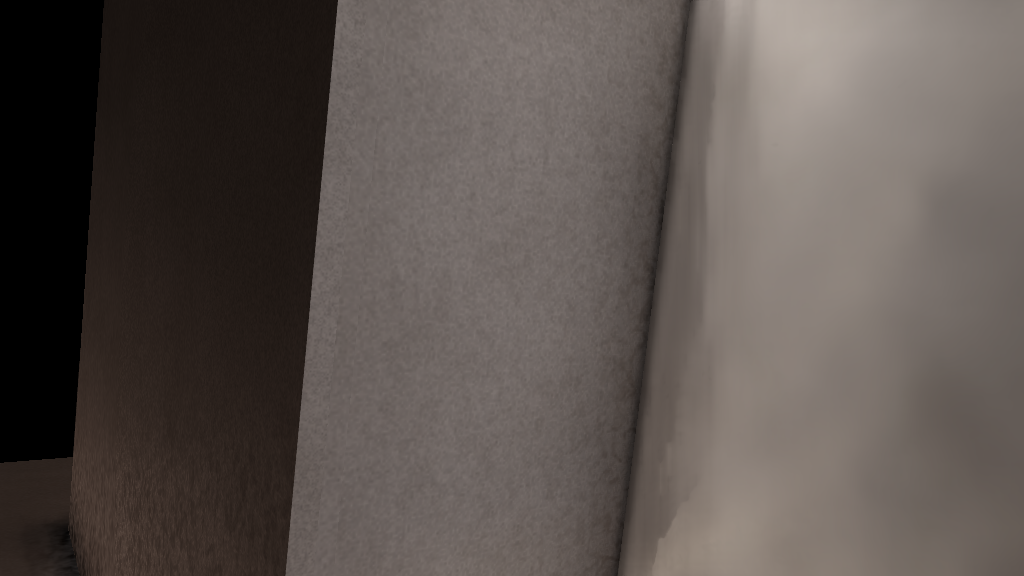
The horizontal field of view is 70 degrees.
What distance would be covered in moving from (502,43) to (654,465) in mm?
776

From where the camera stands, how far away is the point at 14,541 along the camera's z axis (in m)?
2.871

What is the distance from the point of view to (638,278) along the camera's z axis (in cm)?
131.9

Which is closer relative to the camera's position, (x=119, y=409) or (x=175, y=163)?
(x=175, y=163)

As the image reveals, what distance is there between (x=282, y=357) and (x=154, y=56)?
1.309m

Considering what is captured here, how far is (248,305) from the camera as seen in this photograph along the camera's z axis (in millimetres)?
1181

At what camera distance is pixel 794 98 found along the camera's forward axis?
1130 millimetres

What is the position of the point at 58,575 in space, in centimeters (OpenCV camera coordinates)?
(-165.2, 104.7, 266.0)

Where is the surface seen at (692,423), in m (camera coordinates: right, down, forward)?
(0.312, 0.234, 1.261)

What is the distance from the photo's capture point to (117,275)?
7.477ft

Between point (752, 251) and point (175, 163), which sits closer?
point (752, 251)

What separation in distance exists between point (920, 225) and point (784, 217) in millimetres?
205

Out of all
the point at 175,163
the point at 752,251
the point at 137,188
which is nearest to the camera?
the point at 752,251

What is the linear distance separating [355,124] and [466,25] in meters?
0.228

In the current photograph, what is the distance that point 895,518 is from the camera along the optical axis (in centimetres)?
98.0

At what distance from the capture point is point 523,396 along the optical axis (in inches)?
47.14

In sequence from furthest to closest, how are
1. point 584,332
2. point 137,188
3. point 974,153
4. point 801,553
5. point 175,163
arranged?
point 137,188 → point 175,163 → point 584,332 → point 801,553 → point 974,153

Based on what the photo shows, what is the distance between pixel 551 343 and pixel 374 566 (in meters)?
0.439

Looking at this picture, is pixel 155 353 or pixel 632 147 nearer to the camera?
pixel 632 147

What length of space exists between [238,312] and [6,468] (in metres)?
3.213

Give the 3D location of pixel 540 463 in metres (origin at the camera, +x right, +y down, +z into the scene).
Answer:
(0.048, 0.297, 1.238)

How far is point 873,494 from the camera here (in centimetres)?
100.5

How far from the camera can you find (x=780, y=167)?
1.145 metres
